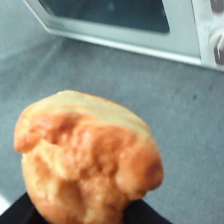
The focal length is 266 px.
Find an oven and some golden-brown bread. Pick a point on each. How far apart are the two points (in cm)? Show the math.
Oven: pixel (133, 15), depth ≈ 33.6 cm
Golden-brown bread: pixel (86, 162), depth ≈ 7.9 cm
Gap in the image plane ≈ 15.9 cm
Depth gap = 33.6 - 7.9 = 25.7 cm
Distance = sqrt(gap in the image plane^2 + depth gap^2) = sqrt(15.9^2 + 25.7^2) = 30.2 cm
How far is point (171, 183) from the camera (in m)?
0.32
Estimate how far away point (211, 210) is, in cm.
29.0
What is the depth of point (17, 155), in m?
0.45
